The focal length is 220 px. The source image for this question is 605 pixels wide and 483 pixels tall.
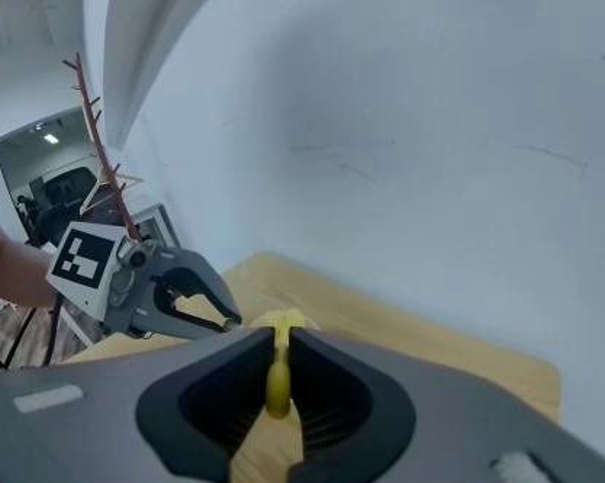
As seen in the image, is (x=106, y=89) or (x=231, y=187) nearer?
(x=231, y=187)

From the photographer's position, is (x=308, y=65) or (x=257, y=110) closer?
(x=308, y=65)

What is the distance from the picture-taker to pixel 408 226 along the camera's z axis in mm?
270

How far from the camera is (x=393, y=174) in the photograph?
25.0 cm

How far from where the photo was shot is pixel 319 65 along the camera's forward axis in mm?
232

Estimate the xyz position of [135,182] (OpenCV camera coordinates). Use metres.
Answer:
(-0.962, -0.332, 1.033)

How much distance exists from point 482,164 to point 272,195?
0.348 meters

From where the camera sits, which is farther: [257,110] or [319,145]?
[257,110]

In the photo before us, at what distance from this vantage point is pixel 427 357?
24.4 centimetres

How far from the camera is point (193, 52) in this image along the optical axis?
0.367m

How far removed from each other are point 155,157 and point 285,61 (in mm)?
1038

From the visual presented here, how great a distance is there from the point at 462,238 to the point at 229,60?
470 mm

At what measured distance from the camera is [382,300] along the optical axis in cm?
34.9

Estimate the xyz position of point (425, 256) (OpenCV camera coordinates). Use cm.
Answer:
(16.1, 2.1, 27.1)

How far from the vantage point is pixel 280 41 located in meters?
0.241

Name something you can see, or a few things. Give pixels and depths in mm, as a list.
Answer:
- handle (277,386): 89 mm

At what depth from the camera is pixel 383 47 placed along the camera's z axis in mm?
176

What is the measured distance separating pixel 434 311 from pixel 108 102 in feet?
5.532
